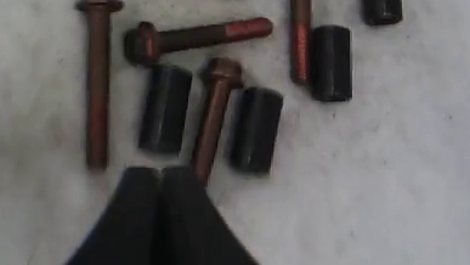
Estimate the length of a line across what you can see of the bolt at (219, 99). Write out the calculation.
True span ≈ 4.7 cm
Opposite edges: (210, 172), (225, 58)
Span in the image = √((225 - 210)² + (172 - 58)²) = 115 px
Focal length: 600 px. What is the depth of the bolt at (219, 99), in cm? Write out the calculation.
Distance from the camera = focal length · true span / span in the image = 600 · 4.7 / 115 = 24.5 cm
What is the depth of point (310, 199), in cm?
26.1
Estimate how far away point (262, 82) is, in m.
0.267
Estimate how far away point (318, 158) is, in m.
0.268
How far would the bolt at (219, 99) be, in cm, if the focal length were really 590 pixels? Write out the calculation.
Distance from the camera = focal length · true span / span in the image = 590 · 4.7 / 115 = 24.1 cm
